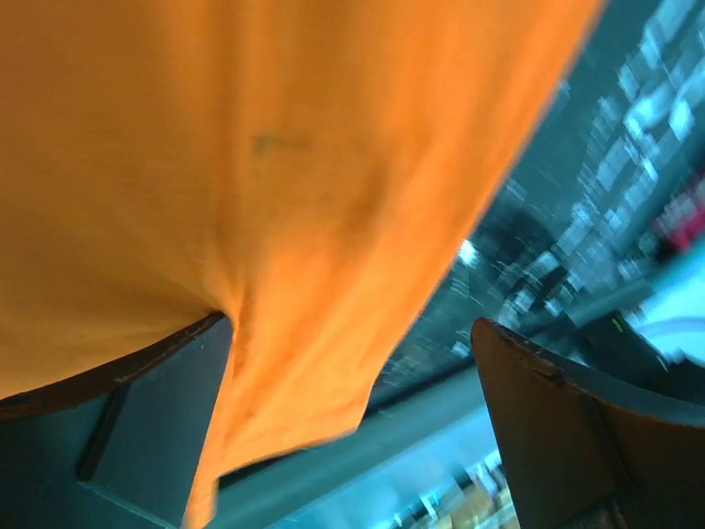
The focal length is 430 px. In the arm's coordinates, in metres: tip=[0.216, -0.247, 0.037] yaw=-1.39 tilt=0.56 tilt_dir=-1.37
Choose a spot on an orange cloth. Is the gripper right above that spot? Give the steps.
Orange cloth: at (282, 164)
Spot straight below the gripper: (317, 282)
Gap right in the picture ≈ -0.007 m
Gap up in the picture ≈ 0.053 m
Picture right, in the arm's axes = (cos(yaw), sin(yaw)) = (cos(-1.39), sin(-1.39)) = (0.180, -0.984)
Picture up, in the arm's axes = (-sin(yaw), cos(yaw)) = (0.984, 0.180)
Move = gap right × picture right + gap up × picture up = -0.007 × (0.180, -0.984) + 0.053 × (0.984, 0.180) = (0.051, 0.016) m
Target = tip + move = (0.216, -0.247) + (0.051, 0.016) = (0.267, -0.231) m
Length of the move = √(0.051² + 0.016²) = 0.053 m
Lined up (within 0.02 m)? 0.053 ≥ 0.02, so no
